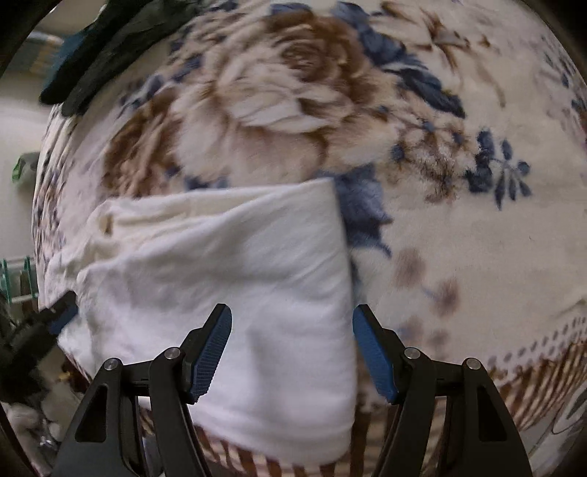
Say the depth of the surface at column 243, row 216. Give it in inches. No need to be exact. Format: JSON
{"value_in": 5}
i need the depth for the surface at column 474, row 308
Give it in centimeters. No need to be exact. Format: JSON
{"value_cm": 13}
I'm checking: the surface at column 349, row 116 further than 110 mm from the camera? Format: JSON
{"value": true}
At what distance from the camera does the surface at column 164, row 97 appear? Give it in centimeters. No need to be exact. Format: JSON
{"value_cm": 19}
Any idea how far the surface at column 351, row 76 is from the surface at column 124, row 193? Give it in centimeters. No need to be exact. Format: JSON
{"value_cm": 27}
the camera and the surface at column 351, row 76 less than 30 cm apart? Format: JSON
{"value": true}
